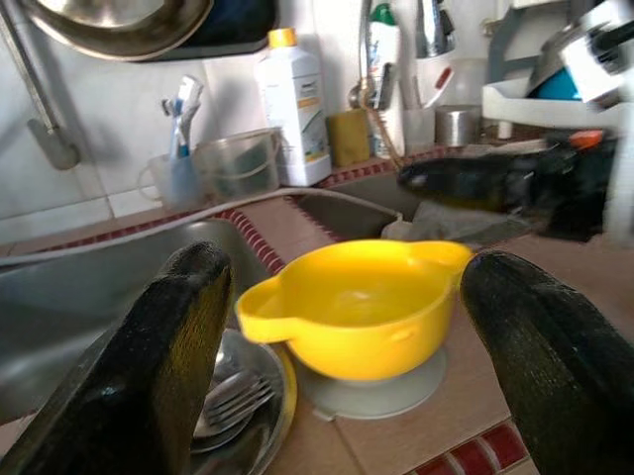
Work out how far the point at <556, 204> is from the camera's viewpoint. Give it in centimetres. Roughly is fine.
Around 21 cm.
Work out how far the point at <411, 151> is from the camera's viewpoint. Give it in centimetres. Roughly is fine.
Around 74 cm.
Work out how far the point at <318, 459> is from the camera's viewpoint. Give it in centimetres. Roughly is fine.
Around 21 cm.
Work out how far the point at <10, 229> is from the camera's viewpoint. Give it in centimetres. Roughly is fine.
Around 58 cm.
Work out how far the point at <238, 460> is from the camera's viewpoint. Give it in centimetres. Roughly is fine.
Around 21 cm.
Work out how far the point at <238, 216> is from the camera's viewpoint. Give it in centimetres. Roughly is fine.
Around 57 cm.
